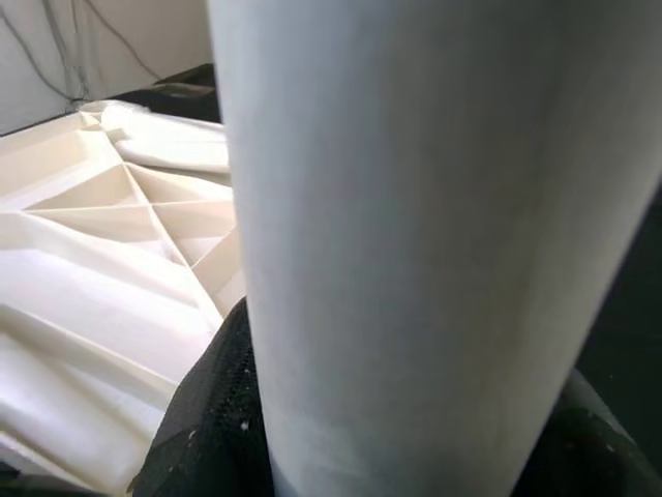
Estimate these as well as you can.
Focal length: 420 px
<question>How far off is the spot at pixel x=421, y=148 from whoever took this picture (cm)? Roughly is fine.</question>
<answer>Close to 5 cm.</answer>
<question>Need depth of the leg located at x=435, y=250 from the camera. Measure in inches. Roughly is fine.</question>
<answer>Roughly 2 in.</answer>
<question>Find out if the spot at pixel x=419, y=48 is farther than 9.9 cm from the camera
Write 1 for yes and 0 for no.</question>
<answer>0</answer>
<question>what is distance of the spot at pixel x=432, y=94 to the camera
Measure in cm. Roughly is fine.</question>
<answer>Roughly 4 cm.</answer>
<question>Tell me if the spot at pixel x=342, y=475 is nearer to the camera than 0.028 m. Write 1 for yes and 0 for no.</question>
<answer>0</answer>
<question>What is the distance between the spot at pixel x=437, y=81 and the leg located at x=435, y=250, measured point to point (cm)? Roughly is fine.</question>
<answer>Around 2 cm, point to point.</answer>
